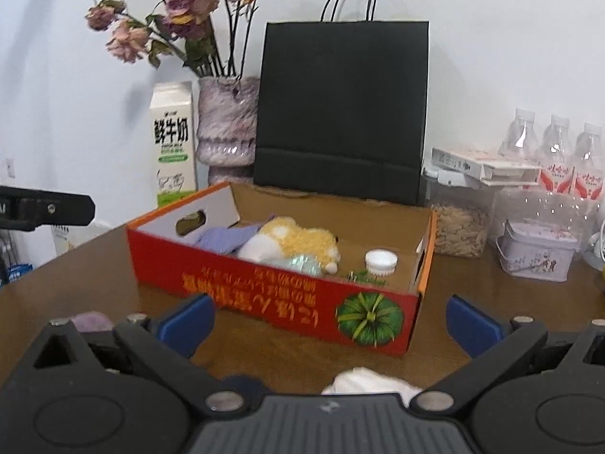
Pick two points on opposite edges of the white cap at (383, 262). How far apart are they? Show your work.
Real size ≈ 4.0 cm
Edge pixels: (365, 259), (396, 265)
Size in pixels = sqrt((396 - 365)^2 + (265 - 259)^2) = 32 px
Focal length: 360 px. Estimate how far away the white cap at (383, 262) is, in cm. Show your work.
Distance from the camera = focal length * real size / size in pixels = 360 * 4.0 / 32 = 45.0 cm
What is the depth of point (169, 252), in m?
0.345
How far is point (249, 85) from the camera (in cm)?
52.7
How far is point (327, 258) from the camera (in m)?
0.405
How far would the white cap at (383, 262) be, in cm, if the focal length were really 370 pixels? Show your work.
Distance from the camera = focal length * real size / size in pixels = 370 * 4.0 / 32 = 46.2 cm
